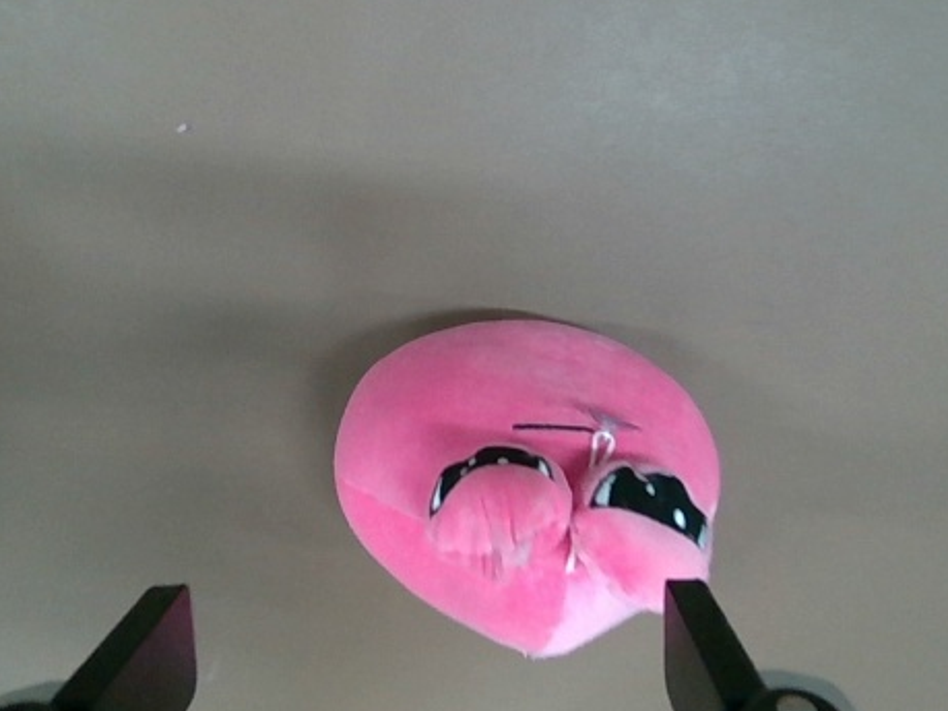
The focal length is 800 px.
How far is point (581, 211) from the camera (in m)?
0.44
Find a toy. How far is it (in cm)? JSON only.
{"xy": [529, 476], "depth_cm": 29.5}
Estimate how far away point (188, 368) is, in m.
0.47
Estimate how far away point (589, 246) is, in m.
0.44
